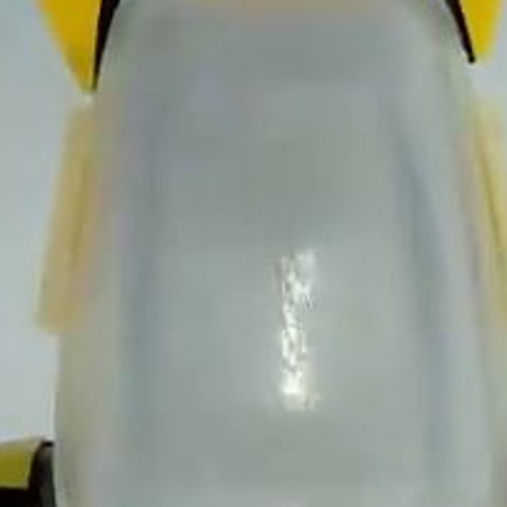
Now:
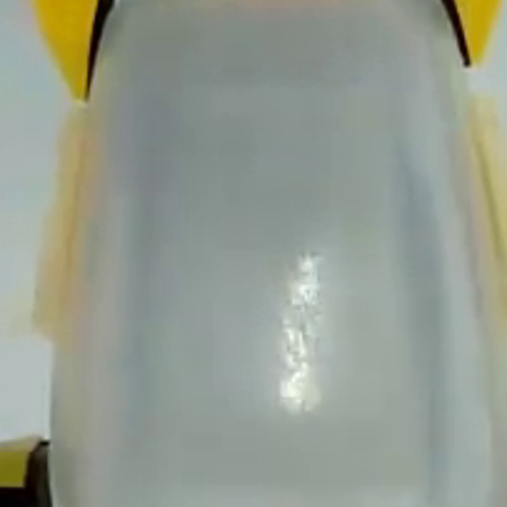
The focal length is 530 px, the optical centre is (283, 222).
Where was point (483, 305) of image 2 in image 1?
moved
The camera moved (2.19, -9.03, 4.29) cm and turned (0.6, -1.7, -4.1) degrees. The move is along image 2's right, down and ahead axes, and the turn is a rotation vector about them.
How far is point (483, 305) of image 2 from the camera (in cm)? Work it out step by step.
Match in image 1: it moved, so can't triangulate
Depth by eye ≈ 13.1 cm
